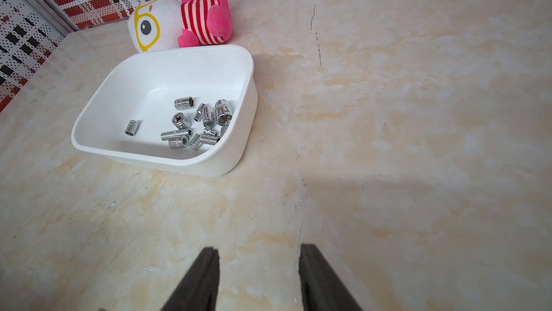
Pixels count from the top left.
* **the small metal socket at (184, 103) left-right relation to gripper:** left
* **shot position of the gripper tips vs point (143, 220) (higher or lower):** lower
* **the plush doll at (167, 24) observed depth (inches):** 14.6
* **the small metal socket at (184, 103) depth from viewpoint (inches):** 13.3
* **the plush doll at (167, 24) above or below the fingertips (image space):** above
